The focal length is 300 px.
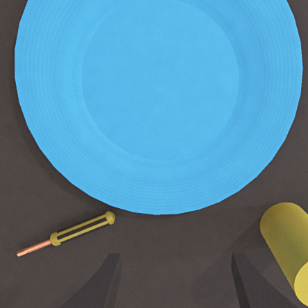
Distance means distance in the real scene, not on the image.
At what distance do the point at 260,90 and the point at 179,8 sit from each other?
0.096m

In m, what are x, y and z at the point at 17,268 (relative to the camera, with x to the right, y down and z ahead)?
(-0.143, 0.120, 0.324)

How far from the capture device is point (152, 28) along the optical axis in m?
0.249

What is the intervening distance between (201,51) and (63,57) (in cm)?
11.6

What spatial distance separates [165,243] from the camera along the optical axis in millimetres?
308

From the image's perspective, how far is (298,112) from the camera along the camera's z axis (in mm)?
264

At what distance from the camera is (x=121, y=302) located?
33.0 centimetres

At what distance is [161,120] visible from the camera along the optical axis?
269 mm

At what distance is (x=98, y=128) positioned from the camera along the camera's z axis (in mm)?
274

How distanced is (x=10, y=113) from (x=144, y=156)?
126 mm

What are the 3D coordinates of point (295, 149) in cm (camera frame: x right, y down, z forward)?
(13.5, -0.4, 27.4)

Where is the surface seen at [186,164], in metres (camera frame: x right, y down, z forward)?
(0.030, 0.009, 0.277)

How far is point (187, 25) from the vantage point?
246 millimetres

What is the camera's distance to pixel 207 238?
0.304 m

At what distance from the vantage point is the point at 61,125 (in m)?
0.268

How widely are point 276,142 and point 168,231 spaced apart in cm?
13.8
